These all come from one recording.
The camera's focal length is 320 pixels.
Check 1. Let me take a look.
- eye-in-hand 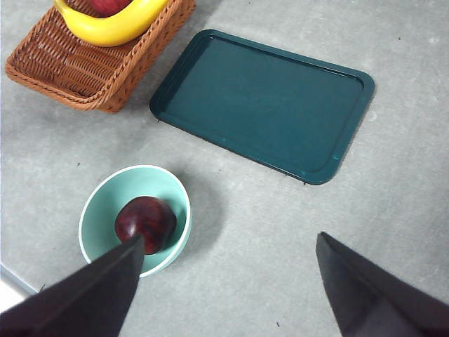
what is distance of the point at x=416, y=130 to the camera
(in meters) 0.365
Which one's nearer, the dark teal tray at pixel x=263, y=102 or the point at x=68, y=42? dark teal tray at pixel x=263, y=102
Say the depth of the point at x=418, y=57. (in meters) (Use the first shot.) 0.402
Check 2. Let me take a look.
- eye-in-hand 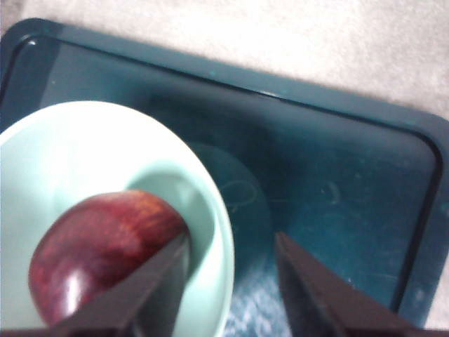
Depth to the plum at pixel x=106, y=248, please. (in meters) 0.112
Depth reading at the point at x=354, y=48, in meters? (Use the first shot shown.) 0.425
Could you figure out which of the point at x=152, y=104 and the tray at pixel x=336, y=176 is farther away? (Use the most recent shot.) point at x=152, y=104
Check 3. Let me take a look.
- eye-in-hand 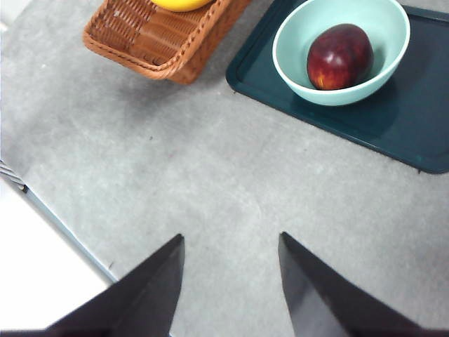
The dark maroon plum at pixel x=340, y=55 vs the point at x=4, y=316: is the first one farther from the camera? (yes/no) no
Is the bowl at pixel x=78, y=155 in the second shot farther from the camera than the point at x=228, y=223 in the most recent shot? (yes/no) no
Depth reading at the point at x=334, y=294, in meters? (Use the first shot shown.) 0.105
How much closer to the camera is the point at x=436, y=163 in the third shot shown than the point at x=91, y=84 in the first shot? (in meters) 0.199
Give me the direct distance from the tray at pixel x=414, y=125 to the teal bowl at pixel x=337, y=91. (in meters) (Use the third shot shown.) 0.086
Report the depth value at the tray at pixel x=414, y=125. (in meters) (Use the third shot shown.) 0.295
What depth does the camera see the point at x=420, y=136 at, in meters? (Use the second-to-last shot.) 0.143
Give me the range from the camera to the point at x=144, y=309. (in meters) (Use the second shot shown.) 0.078
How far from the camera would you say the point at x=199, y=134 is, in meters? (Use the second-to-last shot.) 0.168
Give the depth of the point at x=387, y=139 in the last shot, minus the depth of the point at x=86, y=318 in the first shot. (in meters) 0.217
